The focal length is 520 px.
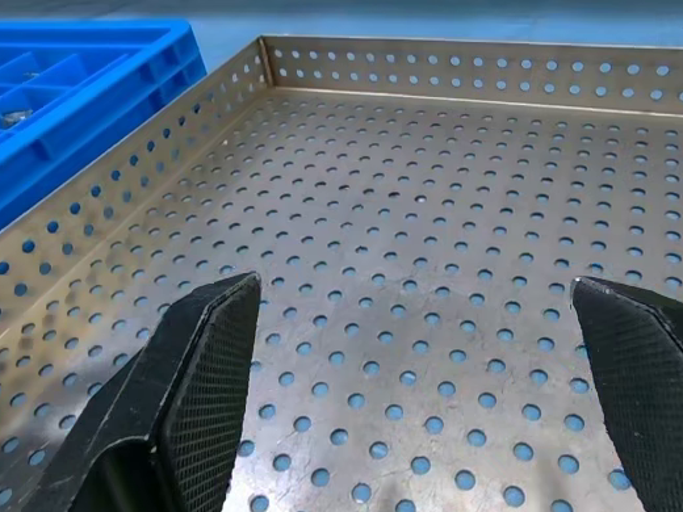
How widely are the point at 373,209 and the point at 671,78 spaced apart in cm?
19.6

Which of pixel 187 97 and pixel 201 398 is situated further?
pixel 187 97

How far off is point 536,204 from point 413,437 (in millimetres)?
140

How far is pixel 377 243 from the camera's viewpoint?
0.844 feet

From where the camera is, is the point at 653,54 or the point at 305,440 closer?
the point at 305,440

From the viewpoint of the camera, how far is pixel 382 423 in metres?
0.188

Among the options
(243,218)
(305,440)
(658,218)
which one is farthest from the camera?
(243,218)

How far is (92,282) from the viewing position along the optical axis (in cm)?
26.9

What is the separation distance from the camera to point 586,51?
31.1 centimetres

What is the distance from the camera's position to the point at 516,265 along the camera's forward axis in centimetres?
23.2

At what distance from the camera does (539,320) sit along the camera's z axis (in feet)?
0.685

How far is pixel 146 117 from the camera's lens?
33.6cm

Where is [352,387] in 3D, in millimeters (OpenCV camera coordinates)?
(4, 51, 200)

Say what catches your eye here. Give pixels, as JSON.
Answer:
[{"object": "blue tray", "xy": [59, 84]}]

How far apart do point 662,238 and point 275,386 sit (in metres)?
0.184

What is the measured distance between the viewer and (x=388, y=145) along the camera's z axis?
32.2 centimetres

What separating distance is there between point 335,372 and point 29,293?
0.533 feet

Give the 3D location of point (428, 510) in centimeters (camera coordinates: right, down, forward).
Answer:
(2.7, 8.0, 16.4)
